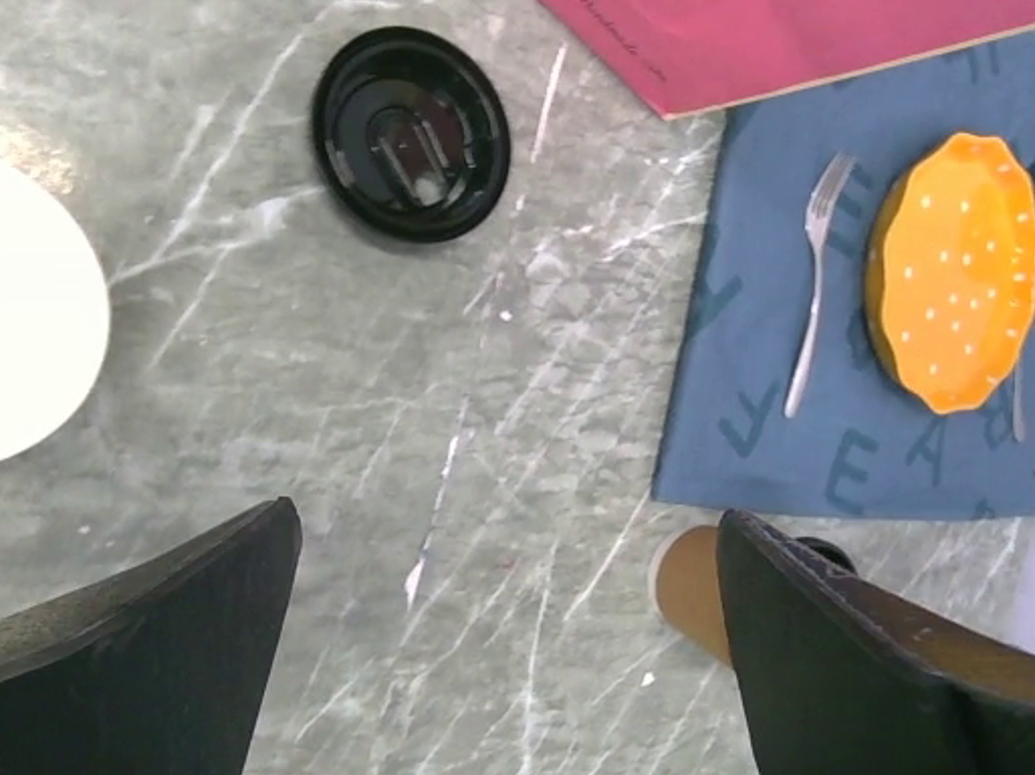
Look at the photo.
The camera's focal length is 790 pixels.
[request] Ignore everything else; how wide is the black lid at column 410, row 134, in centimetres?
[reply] 8.8
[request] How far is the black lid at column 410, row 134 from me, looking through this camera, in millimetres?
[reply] 353
